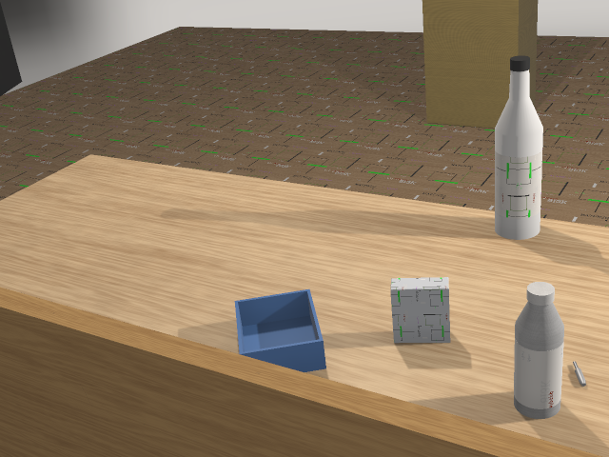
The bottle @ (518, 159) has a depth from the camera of 125.6 cm.
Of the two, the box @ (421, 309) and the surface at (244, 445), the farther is the box @ (421, 309).
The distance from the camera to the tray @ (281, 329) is 114.9 cm.
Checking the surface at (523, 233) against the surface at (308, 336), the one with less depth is the surface at (308, 336).
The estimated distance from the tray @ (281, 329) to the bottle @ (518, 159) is 47.1 cm.
